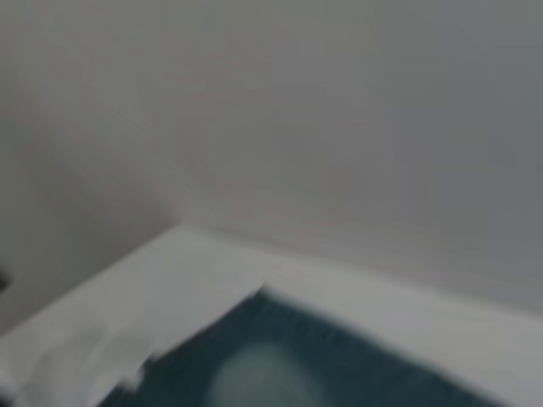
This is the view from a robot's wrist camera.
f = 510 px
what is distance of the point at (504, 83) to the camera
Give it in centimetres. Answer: 36.5 centimeters
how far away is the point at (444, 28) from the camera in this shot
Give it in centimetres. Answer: 37.4 centimeters
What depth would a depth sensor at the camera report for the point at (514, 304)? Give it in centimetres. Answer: 46.9 centimeters
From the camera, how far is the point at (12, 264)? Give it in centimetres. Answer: 110.9 centimeters
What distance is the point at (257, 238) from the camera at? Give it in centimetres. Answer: 73.9 centimeters
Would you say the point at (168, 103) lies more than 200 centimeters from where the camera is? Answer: nope
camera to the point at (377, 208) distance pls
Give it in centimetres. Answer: 53.9 centimeters
